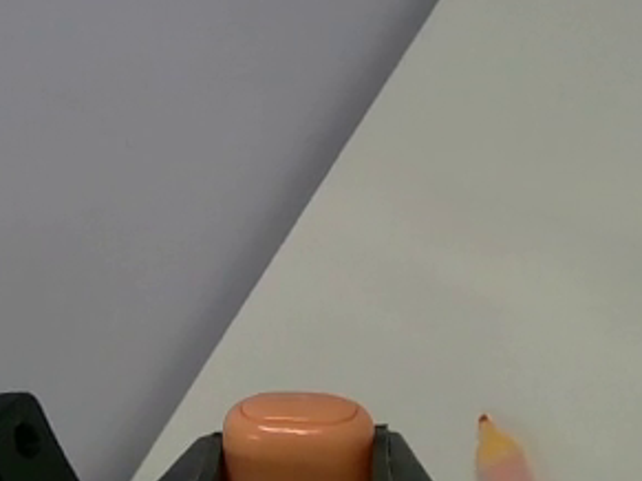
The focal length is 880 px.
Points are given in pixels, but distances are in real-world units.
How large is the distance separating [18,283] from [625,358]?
1.229ft

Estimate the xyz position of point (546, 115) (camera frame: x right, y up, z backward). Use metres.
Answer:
(0.128, 0.070, -0.505)

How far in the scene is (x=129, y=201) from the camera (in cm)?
58.6

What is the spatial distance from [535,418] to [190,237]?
30.1 centimetres

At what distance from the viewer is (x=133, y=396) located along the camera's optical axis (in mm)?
623

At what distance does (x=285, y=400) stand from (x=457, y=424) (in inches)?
11.94

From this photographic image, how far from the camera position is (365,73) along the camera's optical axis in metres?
0.657

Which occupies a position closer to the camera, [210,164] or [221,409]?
[221,409]

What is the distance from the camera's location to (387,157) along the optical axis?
0.588m

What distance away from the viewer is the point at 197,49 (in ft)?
1.922

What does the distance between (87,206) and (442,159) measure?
9.01 inches

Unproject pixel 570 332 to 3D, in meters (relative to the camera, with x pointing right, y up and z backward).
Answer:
(0.119, -0.044, -0.412)

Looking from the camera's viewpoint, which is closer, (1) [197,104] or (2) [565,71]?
(2) [565,71]

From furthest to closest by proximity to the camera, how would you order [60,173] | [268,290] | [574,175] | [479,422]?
1. [268,290]
2. [60,173]
3. [574,175]
4. [479,422]

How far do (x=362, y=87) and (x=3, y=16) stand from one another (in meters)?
0.255

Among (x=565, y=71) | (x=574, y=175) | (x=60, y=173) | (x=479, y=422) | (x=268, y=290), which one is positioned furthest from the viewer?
(x=268, y=290)

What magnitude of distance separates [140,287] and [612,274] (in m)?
0.326

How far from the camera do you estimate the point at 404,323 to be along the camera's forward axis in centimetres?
49.2

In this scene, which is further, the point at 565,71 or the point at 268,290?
the point at 268,290

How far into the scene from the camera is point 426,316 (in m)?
0.483

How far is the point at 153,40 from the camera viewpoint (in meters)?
0.569

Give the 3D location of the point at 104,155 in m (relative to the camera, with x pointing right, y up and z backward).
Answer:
(-0.138, 0.053, -0.570)

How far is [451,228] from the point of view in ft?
1.669
